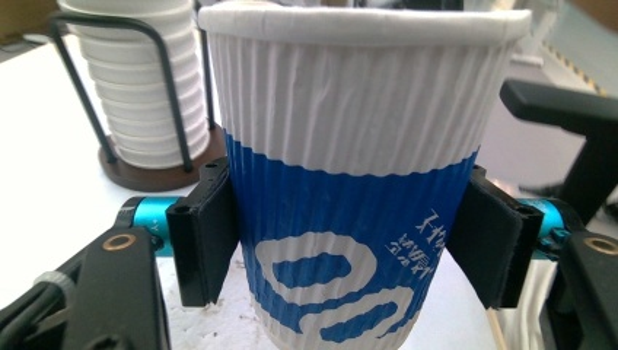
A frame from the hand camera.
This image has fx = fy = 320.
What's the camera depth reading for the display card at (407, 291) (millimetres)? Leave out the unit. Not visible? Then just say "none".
none
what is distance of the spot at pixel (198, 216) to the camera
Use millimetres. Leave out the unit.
73
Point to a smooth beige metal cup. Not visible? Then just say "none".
none
